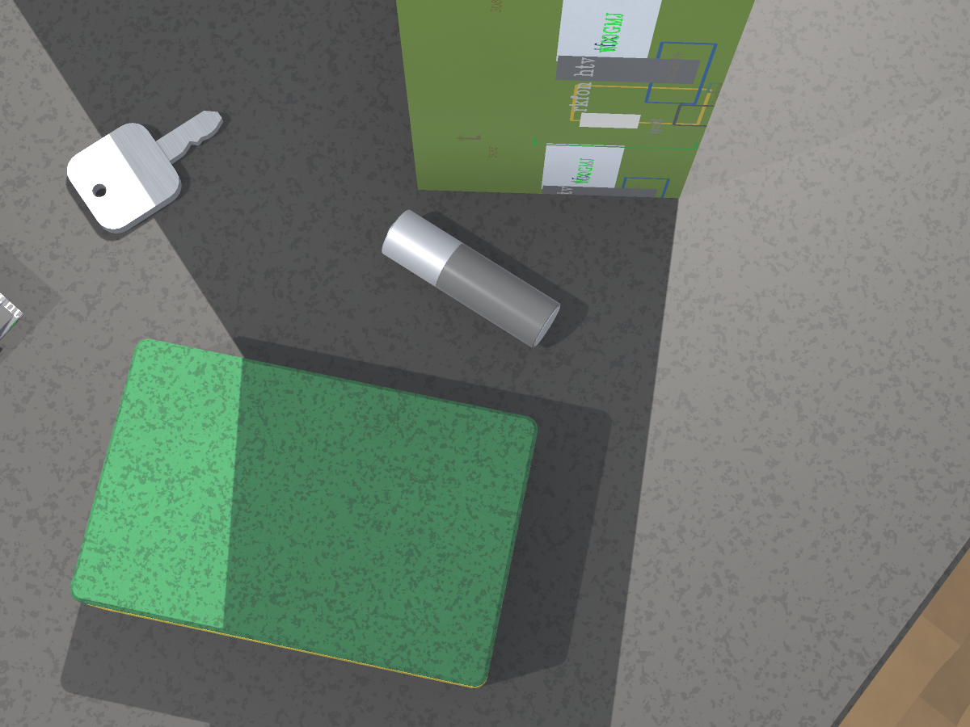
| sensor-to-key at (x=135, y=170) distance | 421 millimeters |
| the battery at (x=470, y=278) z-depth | 403 millimeters |
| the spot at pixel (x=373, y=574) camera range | 370 millimeters |
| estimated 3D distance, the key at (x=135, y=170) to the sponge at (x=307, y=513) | 117 millimeters |
